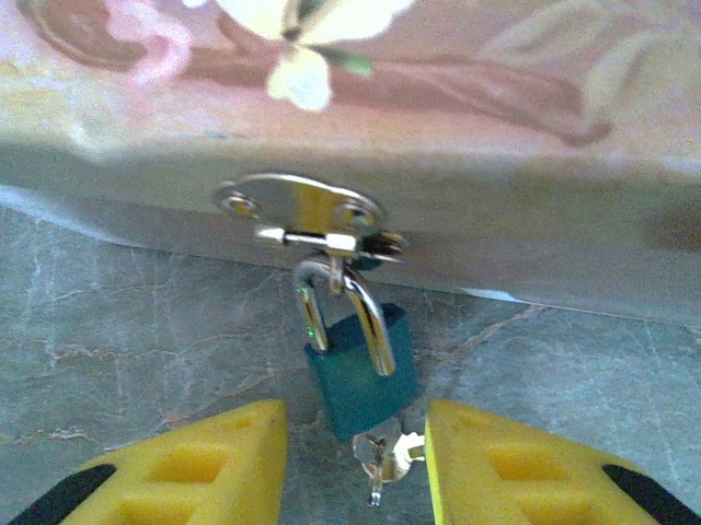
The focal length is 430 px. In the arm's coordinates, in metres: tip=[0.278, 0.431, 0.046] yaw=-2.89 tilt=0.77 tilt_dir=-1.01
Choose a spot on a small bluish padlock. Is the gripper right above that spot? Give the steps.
Small bluish padlock: pixel (362, 360)
Where the gripper would land: (361, 418)
Error right in the picture ≈ 0.002 m
Error up in the picture ≈ 0.012 m
Picture right, in the arm's axes = (cos(yaw), sin(yaw)) = (cos(-2.89), sin(-2.89)) = (-0.969, -0.249)
Picture up, in the arm's axes = (-sin(yaw), cos(yaw)) = (0.249, -0.969)
Move = error right · picture right + error up · picture up = 0.002 · (-0.969, -0.249) + 0.012 · (0.249, -0.969) = (0.001, -0.012) m
Goal = tip + move = (0.278, 0.431) + (0.001, -0.012) = (0.279, 0.419) m
Distance to move = √(0.001² + (-0.012)²) = 0.012 m
Lined up (within 0.02 m)? 0.012 < 0.02, so yes
